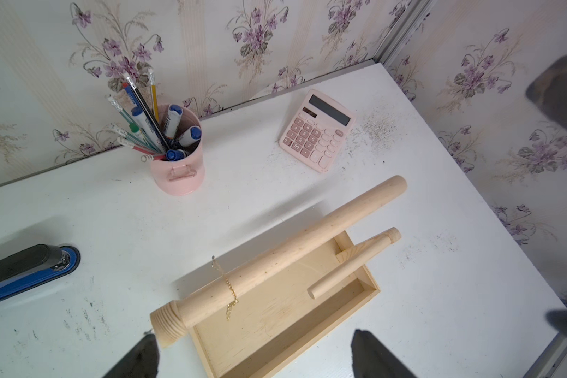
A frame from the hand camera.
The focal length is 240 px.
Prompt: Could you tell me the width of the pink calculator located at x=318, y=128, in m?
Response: Around 0.121 metres.

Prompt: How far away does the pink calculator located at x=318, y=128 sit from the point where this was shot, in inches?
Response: Around 20.1 inches.

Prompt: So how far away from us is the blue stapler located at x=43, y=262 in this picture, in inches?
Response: Around 12.3 inches.

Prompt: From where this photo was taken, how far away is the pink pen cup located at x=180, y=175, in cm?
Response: Around 36.5 centimetres.

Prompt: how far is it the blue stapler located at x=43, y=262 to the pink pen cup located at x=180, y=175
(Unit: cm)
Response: Around 20.5 centimetres.

